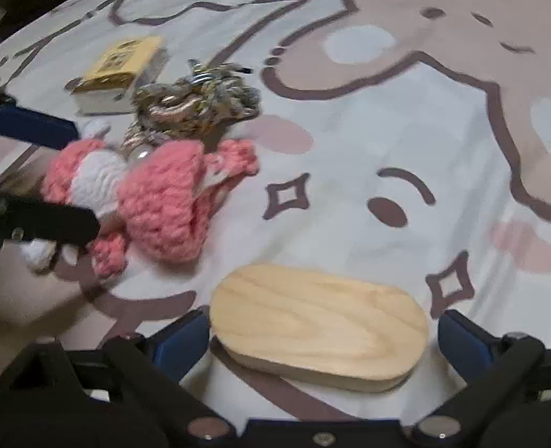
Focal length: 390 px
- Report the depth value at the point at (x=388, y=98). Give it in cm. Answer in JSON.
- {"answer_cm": 25.0}
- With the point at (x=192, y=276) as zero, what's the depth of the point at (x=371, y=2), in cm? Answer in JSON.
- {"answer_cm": 13.2}
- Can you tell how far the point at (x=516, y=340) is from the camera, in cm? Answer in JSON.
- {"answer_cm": 8.3}
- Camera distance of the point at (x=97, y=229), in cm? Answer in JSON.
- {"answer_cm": 15.6}
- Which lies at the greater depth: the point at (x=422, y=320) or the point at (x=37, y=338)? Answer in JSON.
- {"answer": "point at (x=37, y=338)"}
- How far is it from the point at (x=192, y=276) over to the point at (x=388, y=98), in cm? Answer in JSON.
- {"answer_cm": 17.2}
